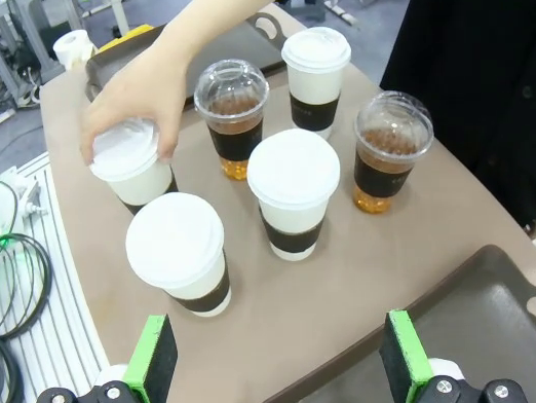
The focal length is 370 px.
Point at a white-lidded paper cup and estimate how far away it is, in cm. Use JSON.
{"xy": [175, 237], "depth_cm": 30.7}
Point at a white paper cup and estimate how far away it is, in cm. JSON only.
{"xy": [126, 161], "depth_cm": 28.3}
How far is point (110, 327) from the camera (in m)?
0.431
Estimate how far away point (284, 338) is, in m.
0.426
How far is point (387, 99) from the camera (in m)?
0.392
